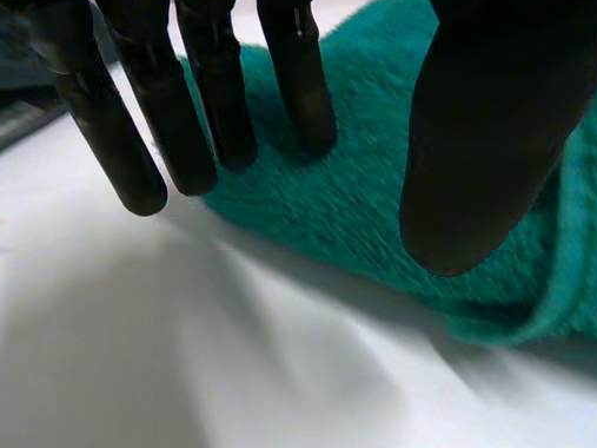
* **the spot at pixel column 7, row 94 depth from viewpoint:** 30.1 centimeters.
* **distance from camera to the spot at pixel column 107, row 400:** 13.2 centimeters.
* **the spot at pixel column 252, row 436 camera distance:** 12.7 centimeters.
* **the spot at pixel column 252, row 436 to the spot at pixel column 160, row 390 straight line:** 3.1 centimeters.
* **the spot at pixel column 223, row 317 camera range:** 15.9 centimeters.
